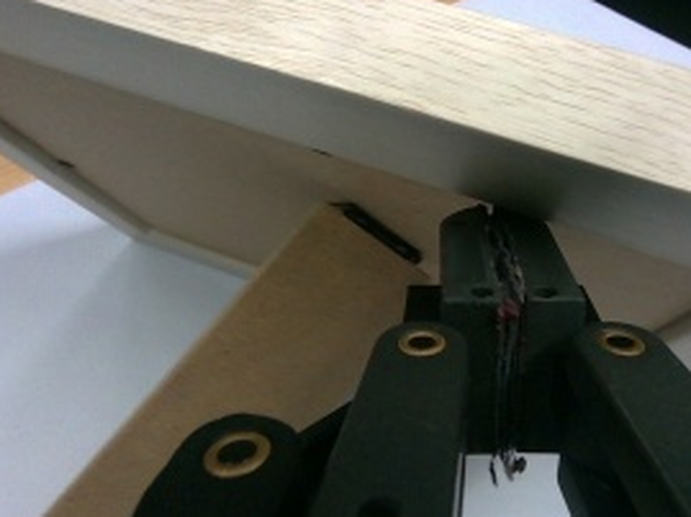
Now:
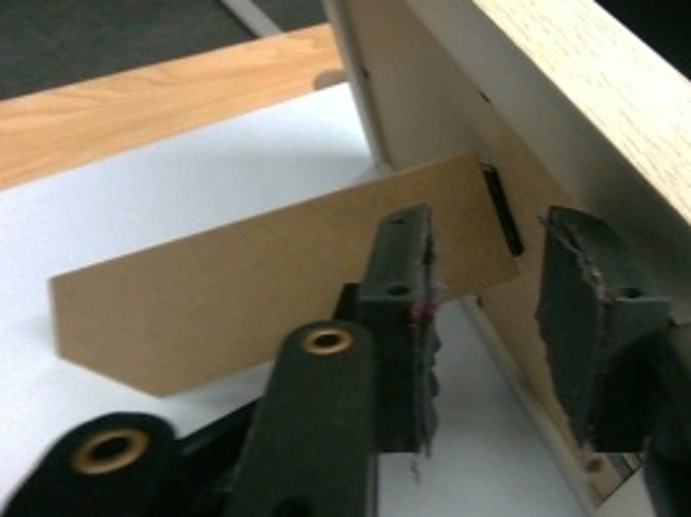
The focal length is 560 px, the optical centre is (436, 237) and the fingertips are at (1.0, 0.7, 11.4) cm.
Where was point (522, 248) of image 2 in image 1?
[420, 256]
